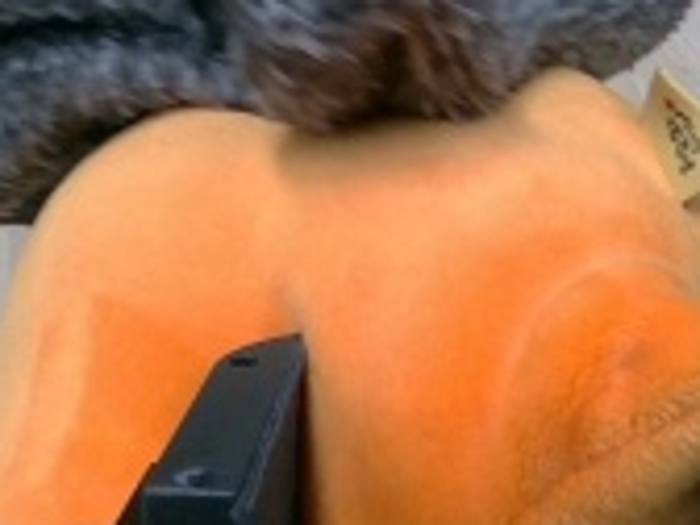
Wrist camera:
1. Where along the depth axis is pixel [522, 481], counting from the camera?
74 millimetres
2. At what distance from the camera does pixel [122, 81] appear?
129 millimetres
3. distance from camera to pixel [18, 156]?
133 millimetres
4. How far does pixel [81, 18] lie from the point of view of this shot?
131 millimetres
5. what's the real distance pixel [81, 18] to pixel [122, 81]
11 millimetres
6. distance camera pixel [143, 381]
90 millimetres
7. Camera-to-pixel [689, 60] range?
325 millimetres
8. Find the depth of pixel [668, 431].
73 millimetres
